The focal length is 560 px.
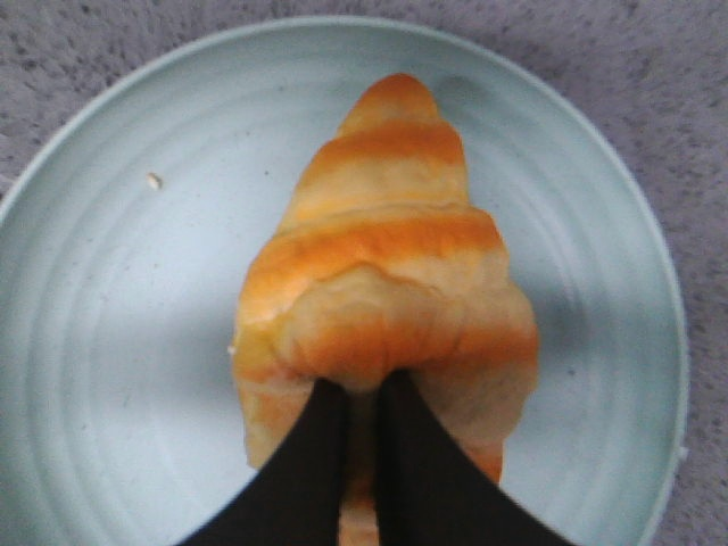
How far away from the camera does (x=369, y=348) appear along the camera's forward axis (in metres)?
0.10

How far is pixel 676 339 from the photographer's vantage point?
170 millimetres

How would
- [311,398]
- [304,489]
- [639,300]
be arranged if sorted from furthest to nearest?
[639,300] > [311,398] > [304,489]

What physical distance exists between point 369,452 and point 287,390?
0.02 m

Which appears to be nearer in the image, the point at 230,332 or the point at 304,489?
the point at 304,489

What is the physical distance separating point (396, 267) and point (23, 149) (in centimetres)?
12.2

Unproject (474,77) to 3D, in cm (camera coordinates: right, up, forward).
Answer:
(3.3, 5.3, 16.3)

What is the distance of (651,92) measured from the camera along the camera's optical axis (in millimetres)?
200

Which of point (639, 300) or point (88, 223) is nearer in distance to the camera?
point (88, 223)

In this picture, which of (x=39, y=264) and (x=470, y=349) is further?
(x=39, y=264)

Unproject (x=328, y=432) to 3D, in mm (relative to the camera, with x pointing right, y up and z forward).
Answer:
(-5, -27, 87)

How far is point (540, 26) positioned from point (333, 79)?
76 mm

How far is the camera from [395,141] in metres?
0.12

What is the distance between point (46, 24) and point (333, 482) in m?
0.15

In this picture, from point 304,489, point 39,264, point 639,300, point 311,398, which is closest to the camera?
point 304,489

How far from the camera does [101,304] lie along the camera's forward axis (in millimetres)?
160

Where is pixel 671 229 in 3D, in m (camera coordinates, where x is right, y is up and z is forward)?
(0.112, 0.011, 0.203)

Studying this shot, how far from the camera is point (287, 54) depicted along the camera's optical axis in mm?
156

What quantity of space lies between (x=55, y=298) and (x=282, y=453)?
0.341 feet

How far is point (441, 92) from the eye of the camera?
0.17 metres

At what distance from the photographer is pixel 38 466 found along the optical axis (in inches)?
6.03

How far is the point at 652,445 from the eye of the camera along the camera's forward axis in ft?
0.56

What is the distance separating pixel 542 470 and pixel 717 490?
74 mm
